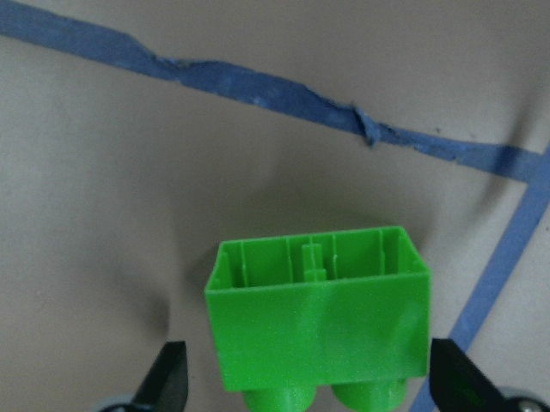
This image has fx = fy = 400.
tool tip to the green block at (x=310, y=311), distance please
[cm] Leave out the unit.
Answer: 5.7
